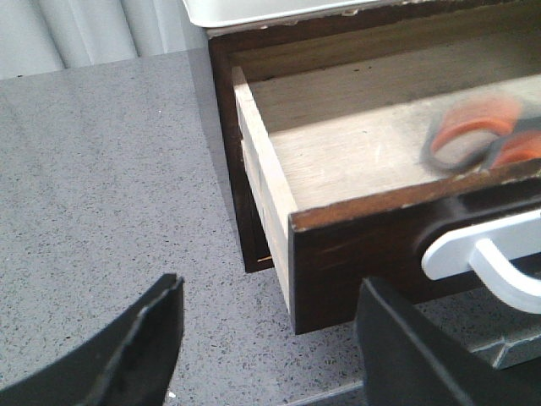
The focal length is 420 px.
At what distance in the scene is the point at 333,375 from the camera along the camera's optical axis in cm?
30.0

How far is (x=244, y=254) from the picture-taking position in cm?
35.2

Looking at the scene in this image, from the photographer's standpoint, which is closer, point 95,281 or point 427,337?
point 427,337

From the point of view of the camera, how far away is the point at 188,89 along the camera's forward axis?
2.102ft

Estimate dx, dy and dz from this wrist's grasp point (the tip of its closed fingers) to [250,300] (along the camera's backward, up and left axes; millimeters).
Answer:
(-234, -63, 17)

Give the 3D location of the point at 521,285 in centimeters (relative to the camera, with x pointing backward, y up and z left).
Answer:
(-15.9, -3.7, -9.5)

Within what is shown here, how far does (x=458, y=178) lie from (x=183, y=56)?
0.650m

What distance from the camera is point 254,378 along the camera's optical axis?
30.2 centimetres

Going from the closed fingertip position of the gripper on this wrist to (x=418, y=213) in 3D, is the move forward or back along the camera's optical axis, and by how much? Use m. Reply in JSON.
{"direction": "forward", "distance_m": 0.045}

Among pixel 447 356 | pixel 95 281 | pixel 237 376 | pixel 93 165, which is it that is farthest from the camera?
pixel 93 165

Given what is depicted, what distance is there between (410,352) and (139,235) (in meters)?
0.369

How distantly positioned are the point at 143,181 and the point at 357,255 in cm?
35.9

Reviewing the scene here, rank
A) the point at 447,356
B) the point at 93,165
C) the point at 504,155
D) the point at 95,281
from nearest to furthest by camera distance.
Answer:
the point at 447,356, the point at 504,155, the point at 95,281, the point at 93,165

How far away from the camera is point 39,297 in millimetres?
366

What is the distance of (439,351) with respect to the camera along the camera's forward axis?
0.078 metres

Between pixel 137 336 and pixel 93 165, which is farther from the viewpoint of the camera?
pixel 93 165

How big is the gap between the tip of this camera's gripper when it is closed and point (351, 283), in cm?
7.5

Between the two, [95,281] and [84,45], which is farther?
[84,45]

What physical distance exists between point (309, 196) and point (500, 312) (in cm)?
19.1

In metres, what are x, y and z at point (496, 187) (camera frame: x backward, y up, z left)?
(-0.162, 0.000, -0.087)

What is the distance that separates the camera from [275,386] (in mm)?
297

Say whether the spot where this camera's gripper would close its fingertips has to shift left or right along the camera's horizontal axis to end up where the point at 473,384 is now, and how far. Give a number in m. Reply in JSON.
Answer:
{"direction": "right", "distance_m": 0.033}

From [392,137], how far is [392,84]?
4.6 centimetres

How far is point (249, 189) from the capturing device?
0.307m

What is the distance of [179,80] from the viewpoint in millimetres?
661

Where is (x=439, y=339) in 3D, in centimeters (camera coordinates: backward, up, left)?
(-8.2, -3.0, -3.3)

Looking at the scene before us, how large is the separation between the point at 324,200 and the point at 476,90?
17.9 centimetres
